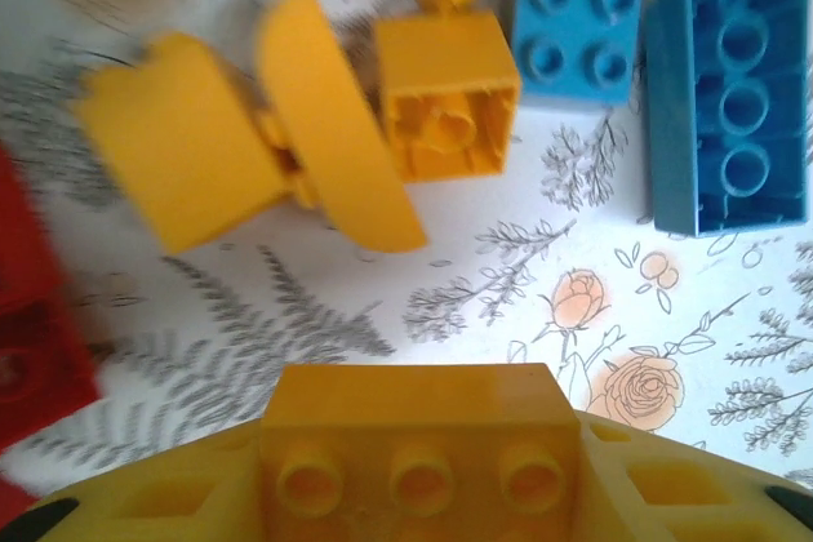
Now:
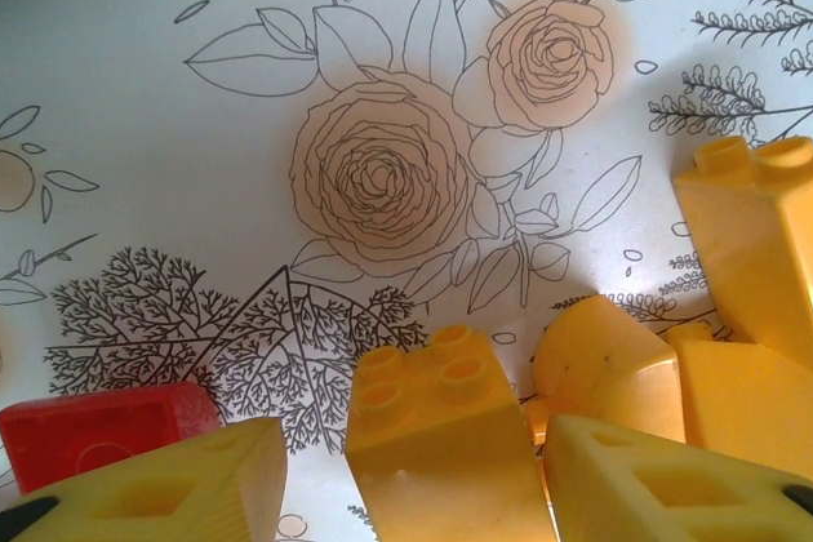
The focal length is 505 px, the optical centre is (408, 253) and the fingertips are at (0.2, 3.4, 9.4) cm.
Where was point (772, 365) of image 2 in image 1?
[453, 29]
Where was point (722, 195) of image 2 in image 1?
out of view
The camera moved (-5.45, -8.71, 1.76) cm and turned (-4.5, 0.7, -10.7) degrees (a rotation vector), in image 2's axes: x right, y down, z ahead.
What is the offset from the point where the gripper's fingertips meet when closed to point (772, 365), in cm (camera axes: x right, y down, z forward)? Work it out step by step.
Same point in image 1: (453, 29)
Lens distortion: small
Without the rotation = (453, 29) rotated by (4.5, -0.7, 10.7) degrees = (495, -7)
Disparity in y = -7 - 365 = -372 px
Pixels from centre = -7 - 253 = -260 px
Depth = (focal length × move down - pixels from centre × move ahead) / disparity = (505 × (-8.71) - (-260) × 1.76) / (-372) = (-4398.55 - (-457.6)) / (-372) = -3940.95 / (-372) = 10.6 cm
Right of the camera ≈ 7.8 cm
Down from the camera ≈ 2.4 cm
Offset = (right, down, depth) - fingertips = (7.8, 2.4, 10.6) - (0.2, 3.4, 9.4) = (7.6, -1.0, 1.2) cm
If I closed now, would that point be between the fingertips? no
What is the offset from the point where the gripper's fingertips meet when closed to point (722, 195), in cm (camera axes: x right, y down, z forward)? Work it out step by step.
Same point in image 1: out of view, so can't triangulate
Depth ≈ 9.5 cm
Right of the camera = (x - centre x) × depth / focal length = (722 - 408) × 9.5 / 505 = 5.9 cm
Down from the camera = (y - centre y) × depth / focal length = (195 - 253) × 9.5 / 505 = -1.1 cm
Offset = (right, down, depth) - fingertips = (5.9, -1.1, 9.5) - (0.2, 3.4, 9.4) = (5.7, -4.5, 0.1) cm
If I closed now, would that point be between the fingertips? no
